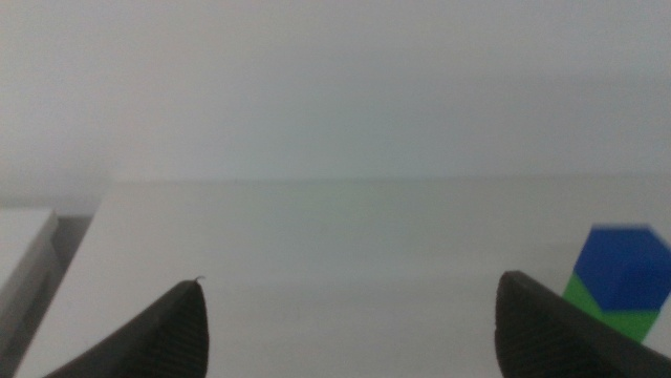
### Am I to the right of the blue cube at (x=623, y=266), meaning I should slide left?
no

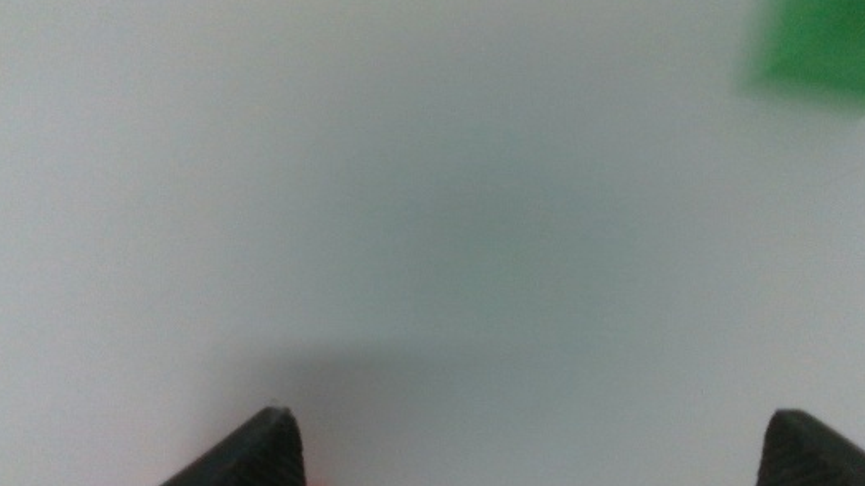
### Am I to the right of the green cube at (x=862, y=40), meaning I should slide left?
no

